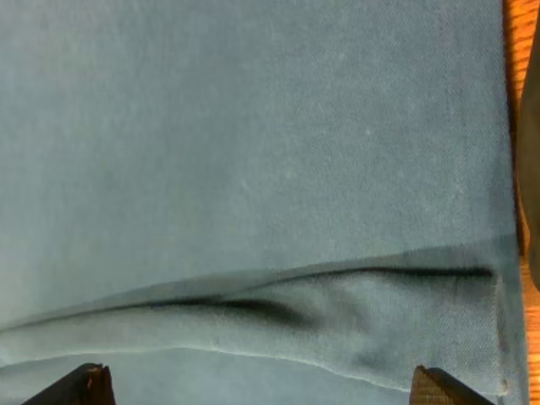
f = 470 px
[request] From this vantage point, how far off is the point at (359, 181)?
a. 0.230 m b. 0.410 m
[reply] a
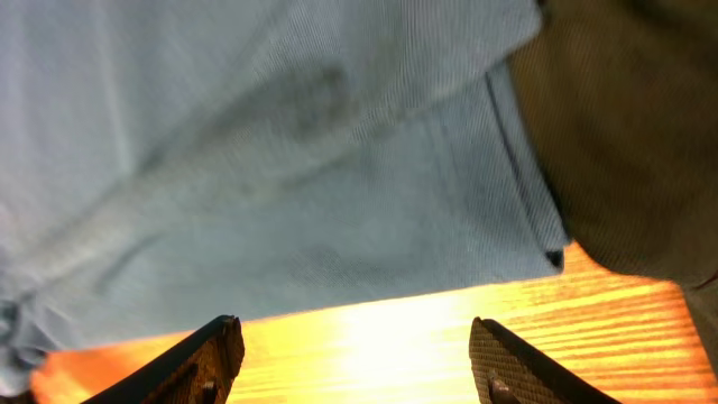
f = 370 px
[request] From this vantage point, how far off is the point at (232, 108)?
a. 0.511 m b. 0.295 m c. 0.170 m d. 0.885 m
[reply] c
